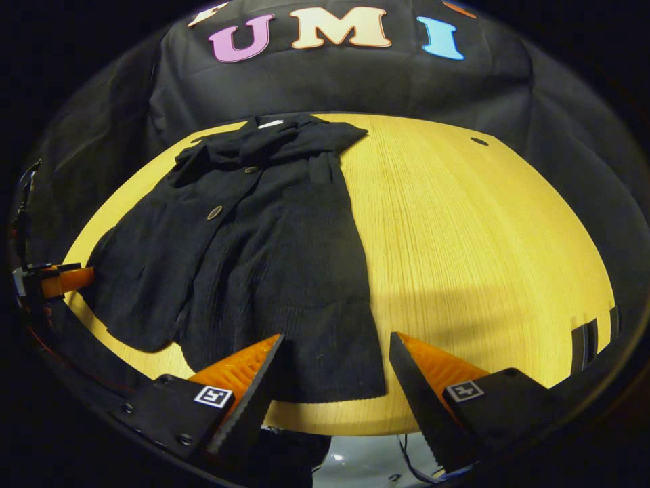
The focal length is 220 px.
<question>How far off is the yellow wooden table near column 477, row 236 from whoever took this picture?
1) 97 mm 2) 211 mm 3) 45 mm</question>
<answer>2) 211 mm</answer>
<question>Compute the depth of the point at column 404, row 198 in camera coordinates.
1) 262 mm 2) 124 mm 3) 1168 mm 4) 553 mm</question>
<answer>1) 262 mm</answer>
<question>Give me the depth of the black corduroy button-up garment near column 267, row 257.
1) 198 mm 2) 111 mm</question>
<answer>1) 198 mm</answer>
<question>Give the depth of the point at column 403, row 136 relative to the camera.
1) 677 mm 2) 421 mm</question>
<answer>2) 421 mm</answer>
